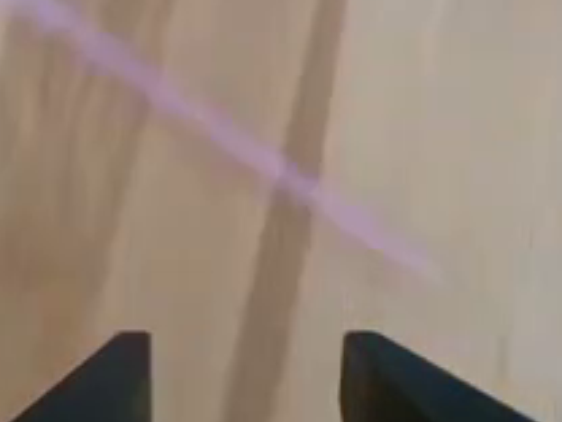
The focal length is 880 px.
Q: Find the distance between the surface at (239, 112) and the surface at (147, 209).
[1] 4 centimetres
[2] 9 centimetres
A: [1] 4 centimetres
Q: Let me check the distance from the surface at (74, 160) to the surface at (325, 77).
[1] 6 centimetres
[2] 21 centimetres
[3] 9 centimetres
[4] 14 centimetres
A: [3] 9 centimetres
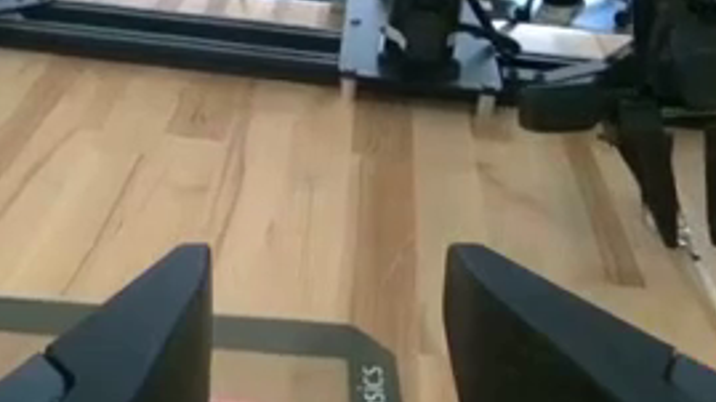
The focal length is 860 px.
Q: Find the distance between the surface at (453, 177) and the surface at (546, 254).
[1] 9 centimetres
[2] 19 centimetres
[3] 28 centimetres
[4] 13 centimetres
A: [1] 9 centimetres
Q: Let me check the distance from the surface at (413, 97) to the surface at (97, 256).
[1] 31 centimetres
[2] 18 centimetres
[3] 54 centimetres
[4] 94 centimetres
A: [1] 31 centimetres
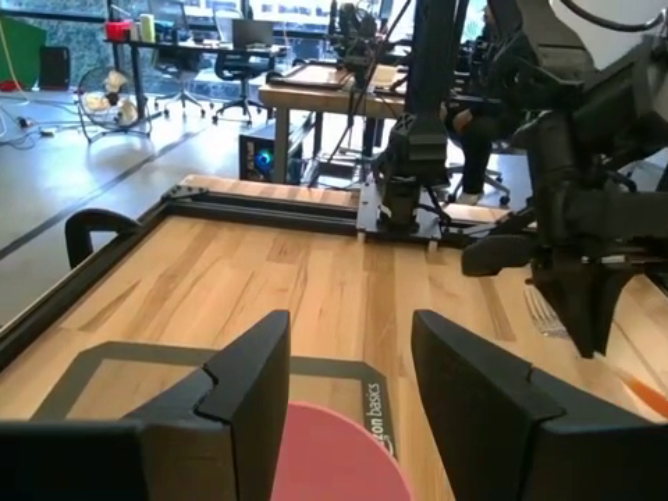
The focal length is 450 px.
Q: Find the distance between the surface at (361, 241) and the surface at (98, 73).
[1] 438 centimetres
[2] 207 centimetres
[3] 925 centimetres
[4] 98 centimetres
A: [1] 438 centimetres
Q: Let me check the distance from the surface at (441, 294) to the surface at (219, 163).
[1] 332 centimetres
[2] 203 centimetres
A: [1] 332 centimetres
